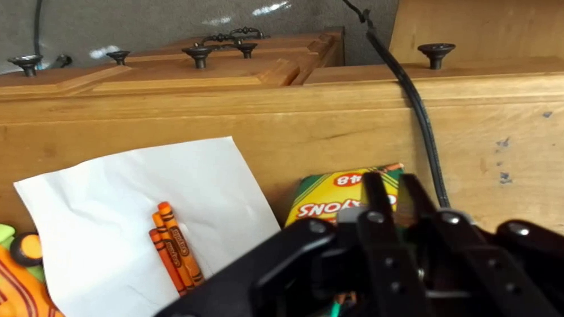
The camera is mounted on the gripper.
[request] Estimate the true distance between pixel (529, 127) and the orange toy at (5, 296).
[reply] 40.6 centimeters.
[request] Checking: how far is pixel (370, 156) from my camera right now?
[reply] 28.9 centimeters.
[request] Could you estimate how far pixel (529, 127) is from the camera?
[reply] 26.0 centimeters.
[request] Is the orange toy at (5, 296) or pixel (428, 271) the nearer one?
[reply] Pixel (428, 271).
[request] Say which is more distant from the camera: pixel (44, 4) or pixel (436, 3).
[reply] Pixel (44, 4).
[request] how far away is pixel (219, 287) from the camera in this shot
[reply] 9.6 centimeters.
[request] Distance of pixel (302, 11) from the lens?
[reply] 97.4 centimeters.
